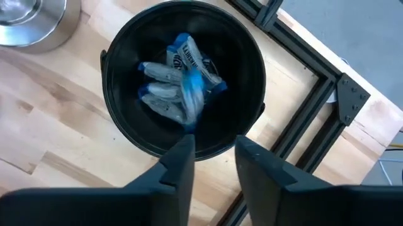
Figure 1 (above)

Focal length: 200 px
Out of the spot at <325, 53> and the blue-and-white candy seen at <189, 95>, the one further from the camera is the spot at <325, 53>.
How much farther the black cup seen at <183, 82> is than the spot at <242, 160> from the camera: 15 cm.
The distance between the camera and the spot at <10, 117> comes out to 27 cm.
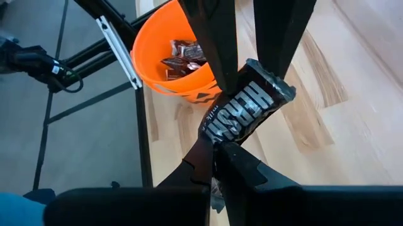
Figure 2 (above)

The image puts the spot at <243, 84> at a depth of 10 cm.
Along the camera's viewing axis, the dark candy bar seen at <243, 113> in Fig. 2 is 10 cm out.
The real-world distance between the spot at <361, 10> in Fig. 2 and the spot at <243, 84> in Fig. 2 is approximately 33 cm.
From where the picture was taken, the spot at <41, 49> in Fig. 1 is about 26 cm away.
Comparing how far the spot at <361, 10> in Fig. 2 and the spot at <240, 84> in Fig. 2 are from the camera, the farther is the spot at <361, 10> in Fig. 2.
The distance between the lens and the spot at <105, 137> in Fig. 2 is 160 cm.
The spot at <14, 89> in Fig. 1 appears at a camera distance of 27 cm.
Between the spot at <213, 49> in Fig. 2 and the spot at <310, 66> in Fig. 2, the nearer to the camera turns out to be the spot at <213, 49> in Fig. 2.
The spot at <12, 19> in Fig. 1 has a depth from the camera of 22 cm.
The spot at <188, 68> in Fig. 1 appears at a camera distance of 26 cm.
